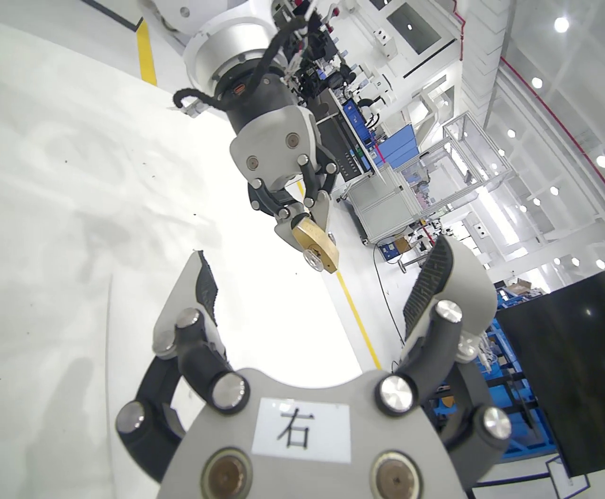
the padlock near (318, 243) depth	18 cm.
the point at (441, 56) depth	482 cm.
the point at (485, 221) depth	552 cm.
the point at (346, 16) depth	534 cm.
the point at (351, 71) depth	390 cm.
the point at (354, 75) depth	390 cm.
